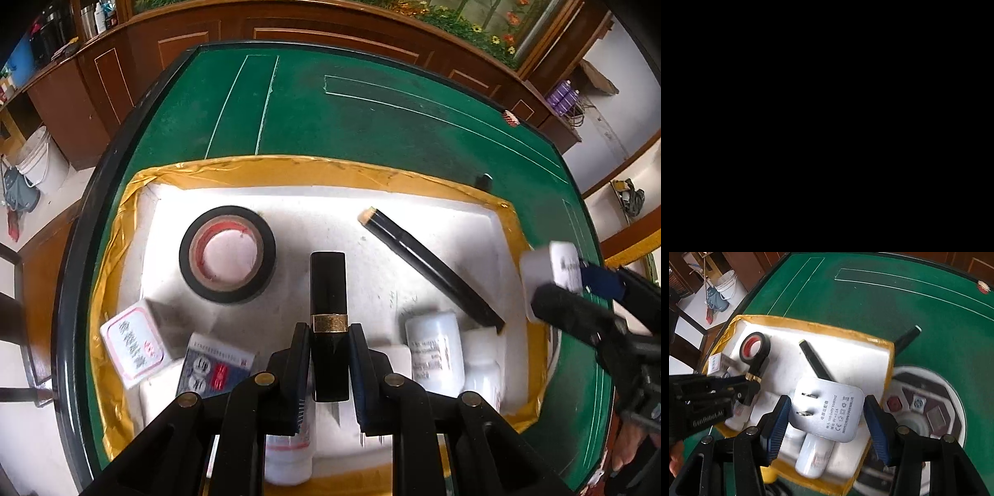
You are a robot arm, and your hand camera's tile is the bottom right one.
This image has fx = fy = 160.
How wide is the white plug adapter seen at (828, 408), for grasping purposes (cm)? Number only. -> 4.7
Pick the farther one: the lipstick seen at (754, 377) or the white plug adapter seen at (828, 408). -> lipstick
